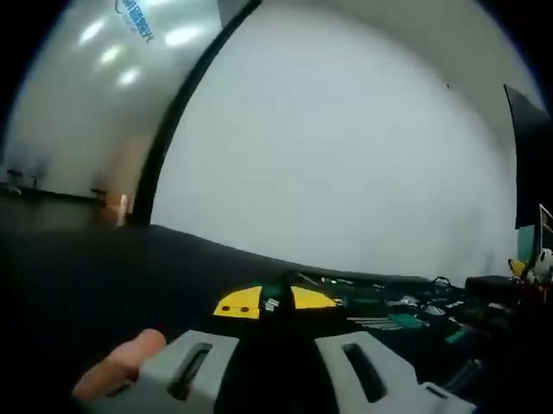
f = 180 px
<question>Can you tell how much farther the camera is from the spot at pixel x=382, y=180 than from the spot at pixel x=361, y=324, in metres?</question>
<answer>0.489</answer>
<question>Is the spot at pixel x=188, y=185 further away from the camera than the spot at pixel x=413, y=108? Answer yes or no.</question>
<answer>no</answer>
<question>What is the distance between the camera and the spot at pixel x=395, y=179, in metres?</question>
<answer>0.654</answer>
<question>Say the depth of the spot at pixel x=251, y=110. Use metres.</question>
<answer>0.610</answer>
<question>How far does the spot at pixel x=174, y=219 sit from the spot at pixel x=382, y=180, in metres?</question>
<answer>0.799</answer>
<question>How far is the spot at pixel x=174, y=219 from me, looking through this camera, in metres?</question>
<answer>0.568</answer>
